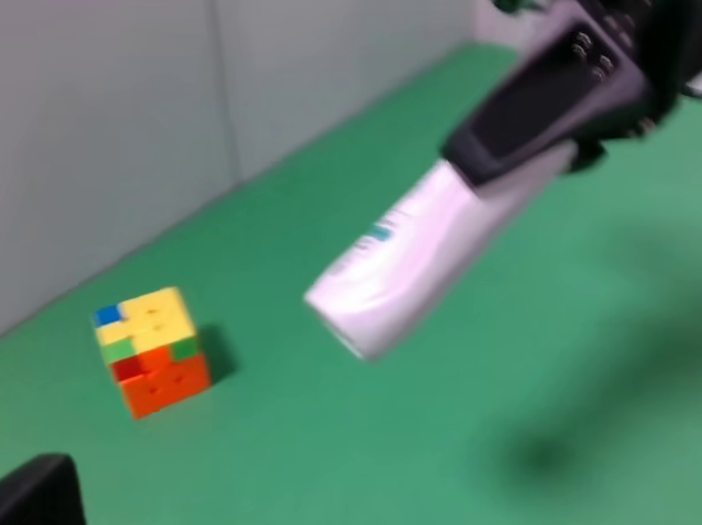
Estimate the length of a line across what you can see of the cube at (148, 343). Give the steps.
True size ≈ 6.9 cm
Edge pixels: (133, 300), (171, 404)
Size in the image = √((171 - 133)² + (404 - 300)²) = 111 px
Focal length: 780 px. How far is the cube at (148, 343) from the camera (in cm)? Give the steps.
Distance from the camera = focal length × true size / size in the image = 780 × 6.9 / 111 = 48.5 cm
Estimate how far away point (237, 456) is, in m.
0.457
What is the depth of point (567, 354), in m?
0.512
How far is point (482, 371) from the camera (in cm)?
50.3
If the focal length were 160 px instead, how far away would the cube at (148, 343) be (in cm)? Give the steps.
Distance from the camera = focal length × true size / size in the image = 160 × 6.9 / 111 = 9.9 cm
